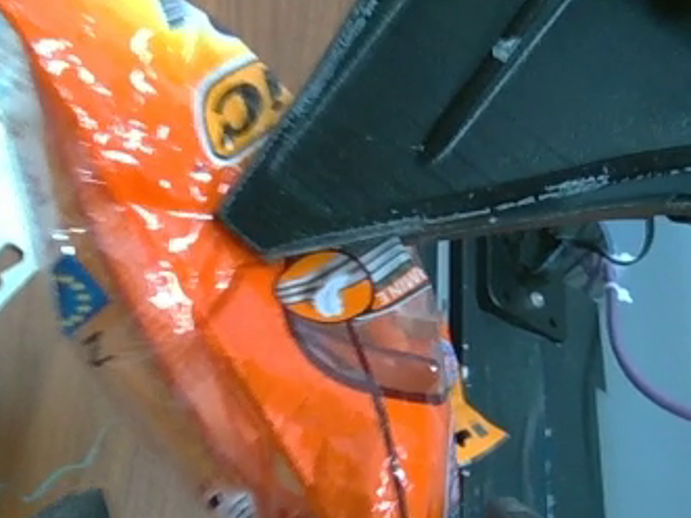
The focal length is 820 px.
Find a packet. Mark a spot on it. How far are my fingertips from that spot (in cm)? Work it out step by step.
Where the fingertips would meet: at (292, 513), depth ≈ 14.8 cm
Packet: at (297, 381), depth ≈ 12.5 cm
Forward = object depth − fingertip depth = 12.5 − 14.8 = -2.3 cm
Right of the fingertips ≈ 0.2 cm
Down from the fingertips ≈ -2.4 cm
Distance = √(forward² + right² + down²) = √((-2.3)² + 0.2² + (-2.4)²) = 3.3 cm
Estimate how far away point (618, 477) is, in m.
0.486
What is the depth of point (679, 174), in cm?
12.1
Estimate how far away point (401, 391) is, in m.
0.125
